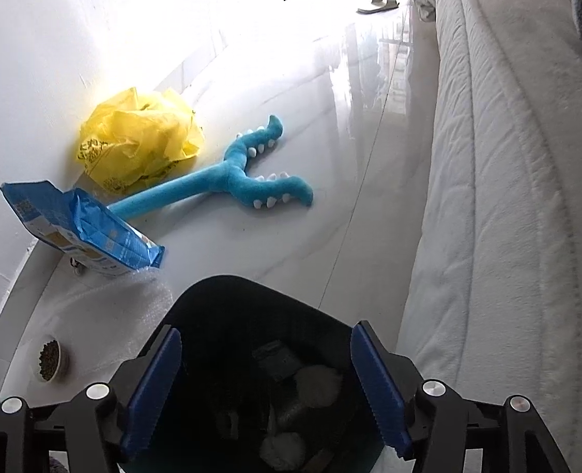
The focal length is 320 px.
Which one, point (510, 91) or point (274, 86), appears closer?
point (510, 91)

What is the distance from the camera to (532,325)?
0.096 m

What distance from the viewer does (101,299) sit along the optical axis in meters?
0.624

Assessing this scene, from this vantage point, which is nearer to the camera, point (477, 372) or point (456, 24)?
point (477, 372)

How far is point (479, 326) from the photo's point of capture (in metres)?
0.132

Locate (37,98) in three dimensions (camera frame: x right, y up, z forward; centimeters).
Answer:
(-61.5, 34.9, 54.3)

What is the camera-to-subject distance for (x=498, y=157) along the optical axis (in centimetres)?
16.7

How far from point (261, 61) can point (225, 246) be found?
29.98 inches

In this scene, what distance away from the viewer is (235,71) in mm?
1021

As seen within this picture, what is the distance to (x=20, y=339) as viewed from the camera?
23.71 inches

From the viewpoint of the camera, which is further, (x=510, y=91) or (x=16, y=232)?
(x=16, y=232)

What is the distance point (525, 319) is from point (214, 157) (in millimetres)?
782

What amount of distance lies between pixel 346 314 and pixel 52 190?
0.509m

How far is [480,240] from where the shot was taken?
6.38 inches

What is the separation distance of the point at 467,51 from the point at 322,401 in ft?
1.712

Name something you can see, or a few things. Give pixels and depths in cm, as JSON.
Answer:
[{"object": "long turquoise plush toy", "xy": [225, 179], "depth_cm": 68.2}, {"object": "dark teal plastic trash bin", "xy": [225, 293], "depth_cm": 28.3}, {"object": "crumpled yellow plastic bag", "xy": [137, 143], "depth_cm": 68.5}, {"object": "blue foil snack packet", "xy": [85, 226], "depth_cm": 44.2}, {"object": "grey quilted bed", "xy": [524, 205], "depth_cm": 12.8}]

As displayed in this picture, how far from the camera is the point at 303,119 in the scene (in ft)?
2.653

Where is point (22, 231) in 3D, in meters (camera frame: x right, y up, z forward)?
(-0.684, 0.017, 0.600)
